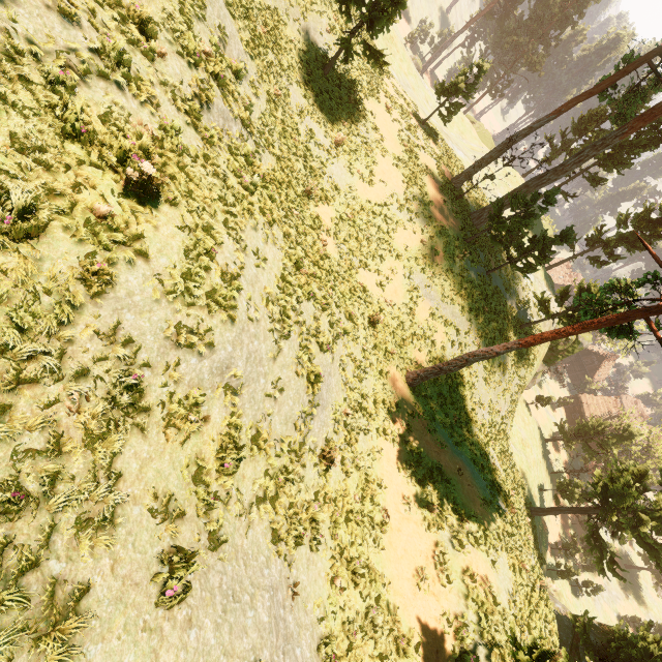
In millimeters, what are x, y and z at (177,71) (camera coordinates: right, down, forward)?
(-3999, -6746, 8617)

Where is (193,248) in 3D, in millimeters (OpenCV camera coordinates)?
(-2801, -1681, 6766)

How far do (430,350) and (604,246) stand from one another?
1058 inches

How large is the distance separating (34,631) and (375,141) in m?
25.8

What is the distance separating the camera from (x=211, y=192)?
321 inches

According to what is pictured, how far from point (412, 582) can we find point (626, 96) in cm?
3395

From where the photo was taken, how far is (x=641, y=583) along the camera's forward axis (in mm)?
57188

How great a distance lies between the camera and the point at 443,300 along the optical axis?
860 inches

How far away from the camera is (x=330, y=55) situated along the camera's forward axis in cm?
2222

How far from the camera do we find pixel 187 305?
6273 millimetres

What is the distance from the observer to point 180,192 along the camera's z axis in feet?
22.2

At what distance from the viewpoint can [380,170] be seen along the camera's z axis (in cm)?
2192

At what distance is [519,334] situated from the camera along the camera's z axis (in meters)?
30.7

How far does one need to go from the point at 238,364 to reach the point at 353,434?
7.10 meters

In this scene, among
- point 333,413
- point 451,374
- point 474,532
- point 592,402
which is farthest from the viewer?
point 592,402

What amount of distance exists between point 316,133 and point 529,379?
32.2 m

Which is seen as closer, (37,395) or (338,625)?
(37,395)

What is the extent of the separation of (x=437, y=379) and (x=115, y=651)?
18891 mm

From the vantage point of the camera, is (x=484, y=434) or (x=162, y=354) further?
(x=484, y=434)

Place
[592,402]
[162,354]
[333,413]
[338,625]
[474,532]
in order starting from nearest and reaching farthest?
1. [162,354]
2. [338,625]
3. [333,413]
4. [474,532]
5. [592,402]

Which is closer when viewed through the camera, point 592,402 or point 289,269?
point 289,269

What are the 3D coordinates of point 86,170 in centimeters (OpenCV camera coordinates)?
(-400, -263, 541)

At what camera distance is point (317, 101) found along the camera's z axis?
20.3m
